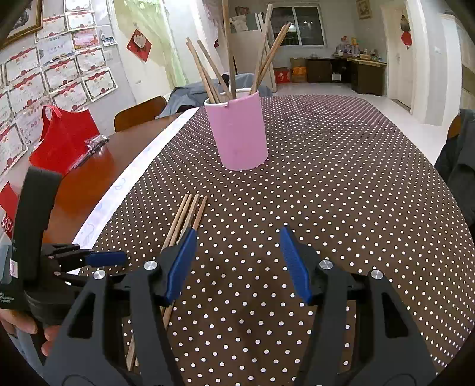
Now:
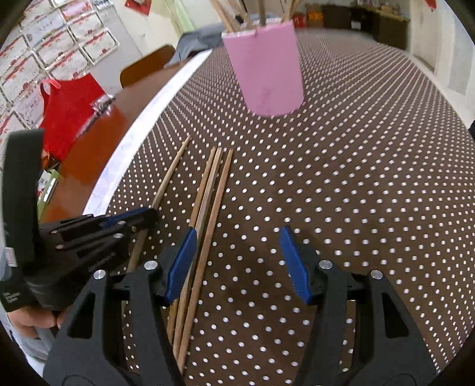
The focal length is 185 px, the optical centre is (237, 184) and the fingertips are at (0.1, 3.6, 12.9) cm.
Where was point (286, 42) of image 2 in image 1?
[252, 110]
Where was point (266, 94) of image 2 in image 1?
[235, 153]
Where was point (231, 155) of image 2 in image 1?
[206, 200]
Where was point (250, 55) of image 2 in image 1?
[224, 122]
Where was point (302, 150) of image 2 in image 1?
[261, 196]
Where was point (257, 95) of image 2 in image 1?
[229, 153]
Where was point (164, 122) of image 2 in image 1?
[153, 169]
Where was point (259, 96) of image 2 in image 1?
[231, 154]
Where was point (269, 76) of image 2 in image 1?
[238, 138]
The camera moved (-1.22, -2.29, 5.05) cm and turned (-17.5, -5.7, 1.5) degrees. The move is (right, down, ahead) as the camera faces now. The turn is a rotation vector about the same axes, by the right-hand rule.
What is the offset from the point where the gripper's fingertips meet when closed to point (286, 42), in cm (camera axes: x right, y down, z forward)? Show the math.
Same point in image 1: (252, 110)
Lens distortion: too large to triangulate
Estimated depth ≈ 13.9 cm
Right of the camera ≈ 4.9 cm
Down from the camera ≈ -14.3 cm
From the fingertips = (right, down, depth) - fingertips = (4.9, -14.3, 13.9) - (0.1, 3.6, 12.9) = (4.8, -17.9, 1.0) cm
Between the fingers? no
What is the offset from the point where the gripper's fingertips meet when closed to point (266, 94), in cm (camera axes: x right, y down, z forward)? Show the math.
Same point in image 1: (235, 153)
Lens distortion: too large to triangulate
Estimated depth ≈ 19.1 cm
Right of the camera ≈ 3.3 cm
Down from the camera ≈ -10.4 cm
From the fingertips = (right, down, depth) - fingertips = (3.3, -10.4, 19.1) - (0.1, 3.6, 12.9) = (3.2, -14.0, 6.2) cm
Between the fingers? no
